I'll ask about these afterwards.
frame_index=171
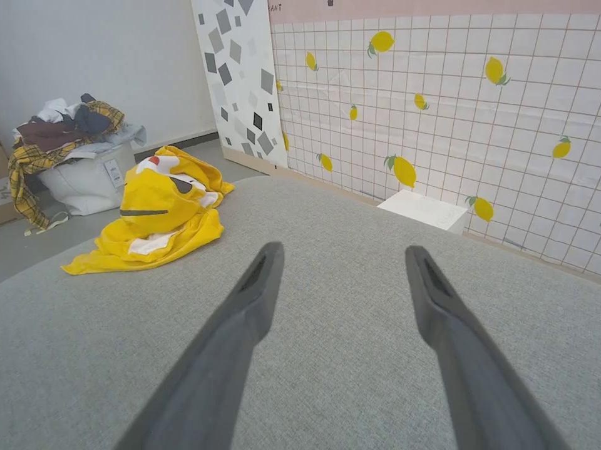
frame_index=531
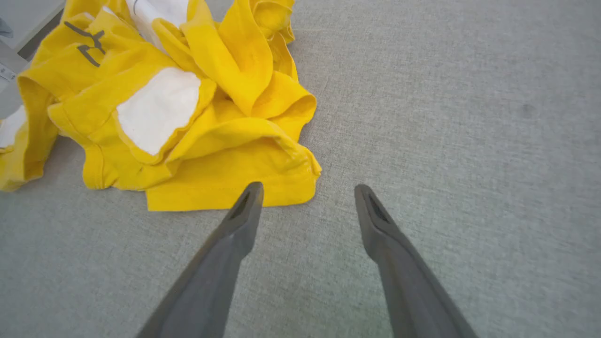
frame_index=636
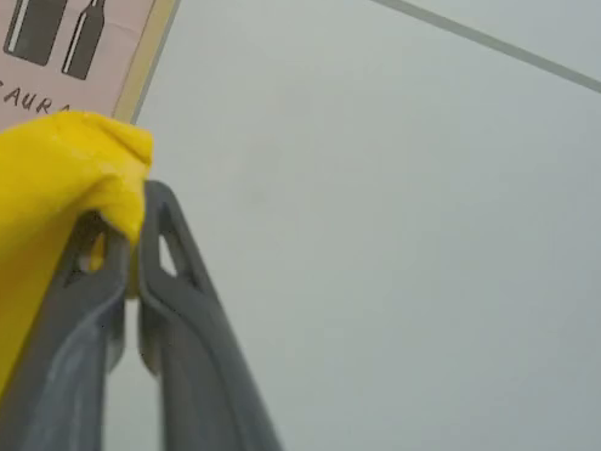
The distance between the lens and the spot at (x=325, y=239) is 91 cm.
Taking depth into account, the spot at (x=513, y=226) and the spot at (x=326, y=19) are 42 cm apart.
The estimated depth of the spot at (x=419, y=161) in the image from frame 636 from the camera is 90 cm.
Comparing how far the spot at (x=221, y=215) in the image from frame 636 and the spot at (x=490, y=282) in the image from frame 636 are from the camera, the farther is the spot at (x=490, y=282) in the image from frame 636.
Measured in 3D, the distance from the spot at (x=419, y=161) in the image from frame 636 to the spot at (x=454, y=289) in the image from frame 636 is 22 cm.
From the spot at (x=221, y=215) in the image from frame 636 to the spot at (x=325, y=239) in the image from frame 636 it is 15 cm.
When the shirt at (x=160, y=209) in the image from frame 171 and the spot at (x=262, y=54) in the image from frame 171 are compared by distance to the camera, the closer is the shirt at (x=160, y=209) in the image from frame 171.
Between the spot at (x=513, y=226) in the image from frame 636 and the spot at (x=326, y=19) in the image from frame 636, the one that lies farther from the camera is the spot at (x=513, y=226) in the image from frame 636.
